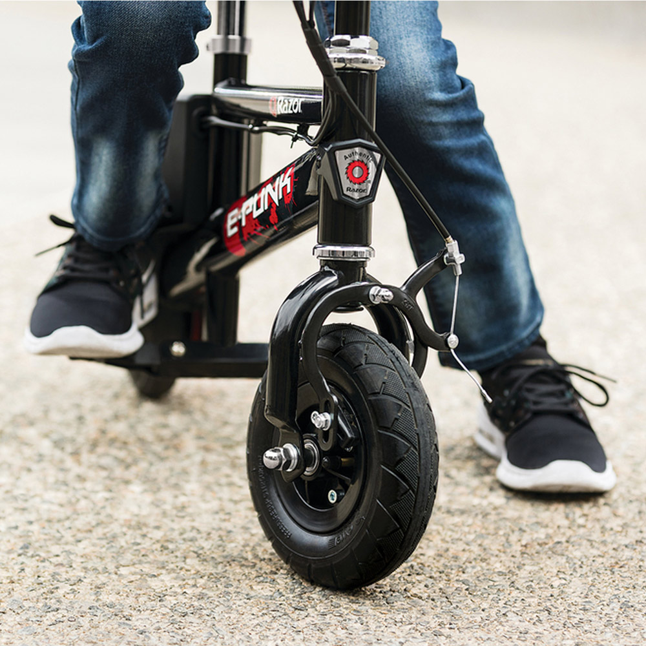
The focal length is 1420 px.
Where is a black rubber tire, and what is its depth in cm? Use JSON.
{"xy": [373, 476], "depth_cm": 104.8}
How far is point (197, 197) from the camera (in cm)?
148.2
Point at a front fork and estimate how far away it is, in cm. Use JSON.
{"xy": [342, 263], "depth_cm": 108.0}
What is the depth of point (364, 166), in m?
1.072
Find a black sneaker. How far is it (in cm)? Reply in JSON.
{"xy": [541, 426], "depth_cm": 138.3}
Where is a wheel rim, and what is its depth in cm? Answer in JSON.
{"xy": [329, 468], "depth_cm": 108.5}
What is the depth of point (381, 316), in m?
1.112
